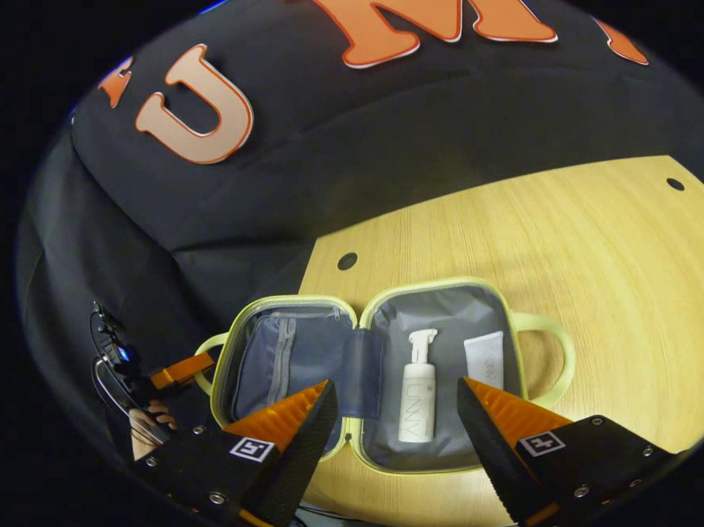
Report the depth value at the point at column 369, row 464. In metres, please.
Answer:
Somewhere near 0.227 metres.
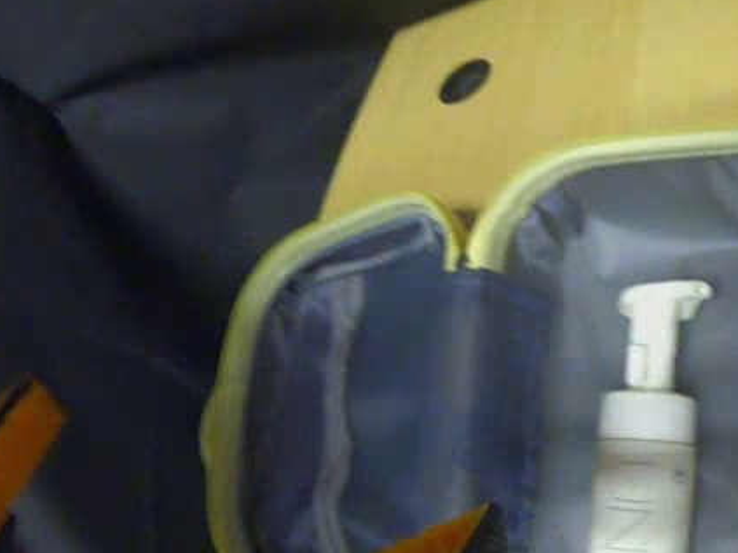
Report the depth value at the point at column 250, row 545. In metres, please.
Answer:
Somewhere near 0.356 metres.
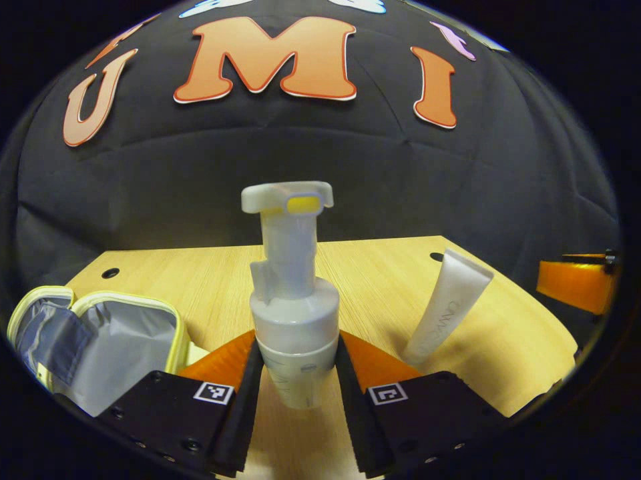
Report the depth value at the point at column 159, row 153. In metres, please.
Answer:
Somewhere near 0.336 metres.
